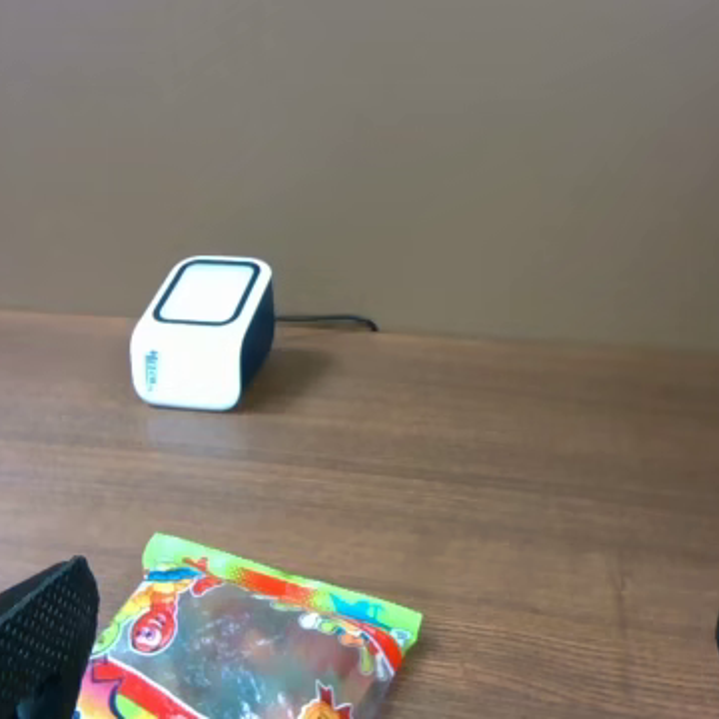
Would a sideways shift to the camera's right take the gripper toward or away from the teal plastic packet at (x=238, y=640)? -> away from
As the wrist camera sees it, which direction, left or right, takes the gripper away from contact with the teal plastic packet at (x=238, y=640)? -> right
